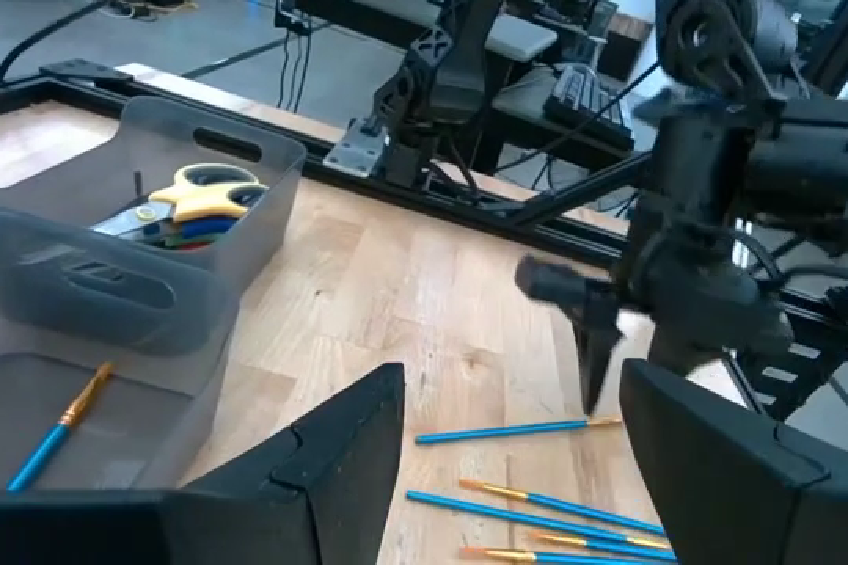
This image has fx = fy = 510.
- Can you see if the brushes at (550, 501) is left of the fingertips? Return a boolean.
- false
- How far away along the pointing direction is the brushes at (550, 501) from the gripper fingertips? Use a full sentence.
- The approach depth from the fingertips to the brushes at (550, 501) is about 14.4 cm.
- Before grasping, in my camera's picture, do I need to go up or down to point straight at the brushes at (550, 501)? Use a full sentence.
- For the fingers to point right at the brushes at (550, 501), the wrist-cam view says move down.
